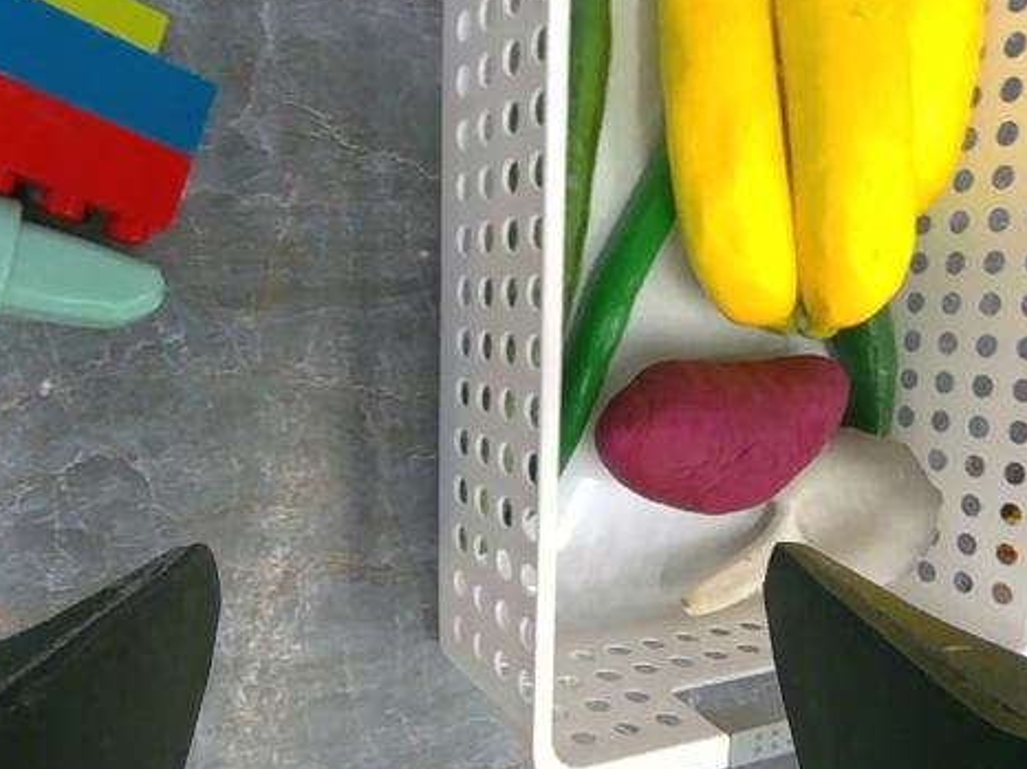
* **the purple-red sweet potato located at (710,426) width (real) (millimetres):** 48
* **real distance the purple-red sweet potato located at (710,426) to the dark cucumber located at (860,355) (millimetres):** 104
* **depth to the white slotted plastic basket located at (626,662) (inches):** 12.4
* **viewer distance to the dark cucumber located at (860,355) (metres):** 0.361
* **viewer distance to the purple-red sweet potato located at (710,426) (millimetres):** 293
